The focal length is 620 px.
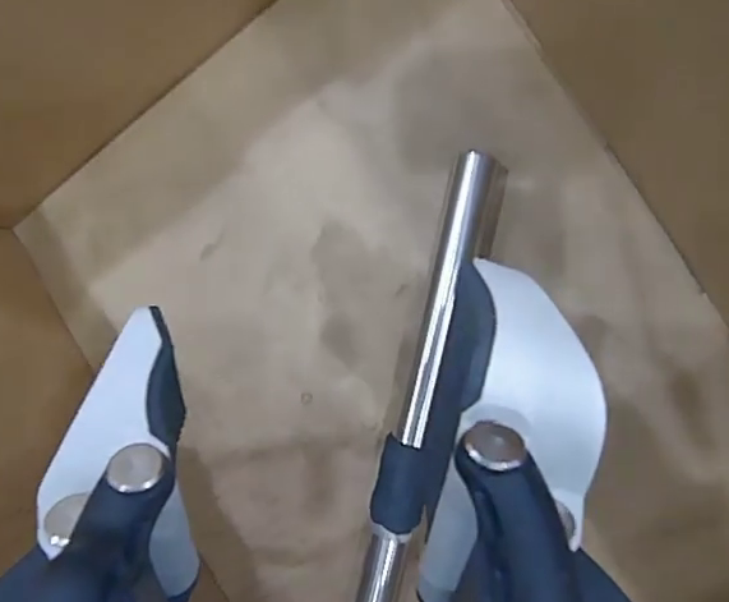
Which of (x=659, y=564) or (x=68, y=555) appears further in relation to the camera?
(x=659, y=564)

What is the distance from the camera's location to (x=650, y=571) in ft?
0.721

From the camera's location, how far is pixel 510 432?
0.090 metres

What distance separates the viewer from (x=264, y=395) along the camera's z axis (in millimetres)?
243

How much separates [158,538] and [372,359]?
0.498 ft

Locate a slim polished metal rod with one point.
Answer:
(458,248)

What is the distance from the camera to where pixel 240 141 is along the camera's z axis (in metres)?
0.233

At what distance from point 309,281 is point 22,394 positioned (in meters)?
0.113

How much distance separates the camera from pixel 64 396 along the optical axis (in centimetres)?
24.0

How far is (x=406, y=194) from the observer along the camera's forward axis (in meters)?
0.222

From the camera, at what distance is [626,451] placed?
0.710 feet

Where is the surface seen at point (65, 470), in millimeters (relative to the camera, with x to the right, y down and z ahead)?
(-44, 26, 89)

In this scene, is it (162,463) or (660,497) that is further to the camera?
(660,497)

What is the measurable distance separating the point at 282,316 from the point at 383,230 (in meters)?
0.051

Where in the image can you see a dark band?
(398, 485)

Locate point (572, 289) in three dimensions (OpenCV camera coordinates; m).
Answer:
(0.069, -0.002, 0.213)

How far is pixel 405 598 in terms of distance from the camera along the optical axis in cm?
23.6

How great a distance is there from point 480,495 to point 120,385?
2.35 inches
